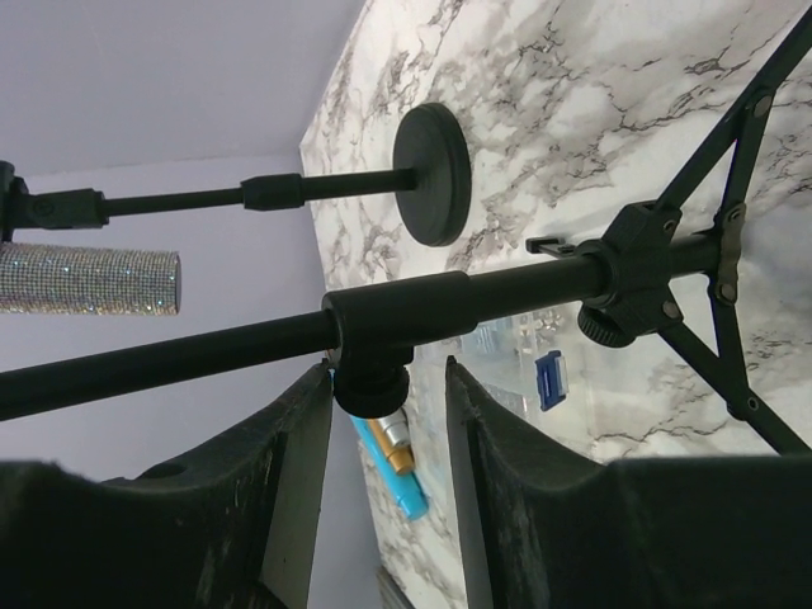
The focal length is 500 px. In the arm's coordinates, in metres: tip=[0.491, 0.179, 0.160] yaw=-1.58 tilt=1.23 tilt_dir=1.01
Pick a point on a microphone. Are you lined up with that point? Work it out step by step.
Microphone: pixel (43, 278)
Going straight down, the gripper lands at: (587, 332)
Offset right in the picture ≈ -0.201 m
Offset up in the picture ≈ -0.009 m (as if seen from straight overhead; perspective puts the point's pixel above the landing spot)
Picture right, in the arm's axes = (cos(yaw), sin(yaw)) = (cos(-1.58), sin(-1.58)) = (-0.009, -1.000)
Picture up, in the arm's axes = (-sin(yaw), cos(yaw)) = (1.000, -0.009)
Move = offset right × picture right + offset up × picture up = -0.201 × (-0.009, -1.000) + (-0.009) × (1.000, -0.009) = (-0.007, 0.201) m
Target = tip + move = (0.491, 0.179) + (-0.007, 0.201) = (0.484, 0.380) m
Distance to move = √((-0.007)² + 0.201²) = 0.201 m
Lined up (within 0.02 m)? 0.201 ≥ 0.02, so no
